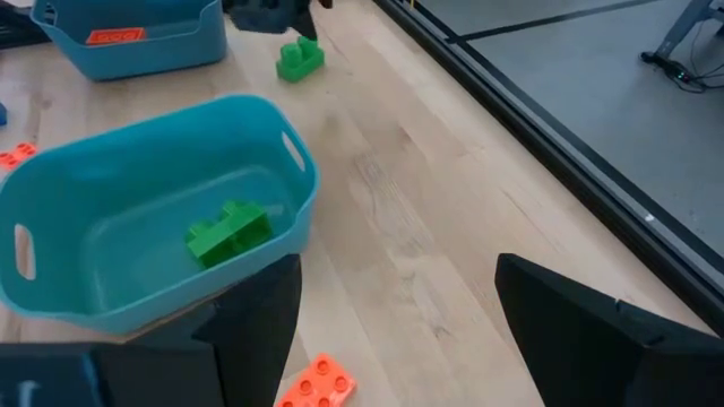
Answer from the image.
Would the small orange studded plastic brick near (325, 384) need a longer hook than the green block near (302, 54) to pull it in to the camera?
No.
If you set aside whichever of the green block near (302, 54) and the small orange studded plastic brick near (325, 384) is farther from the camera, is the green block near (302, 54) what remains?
No.
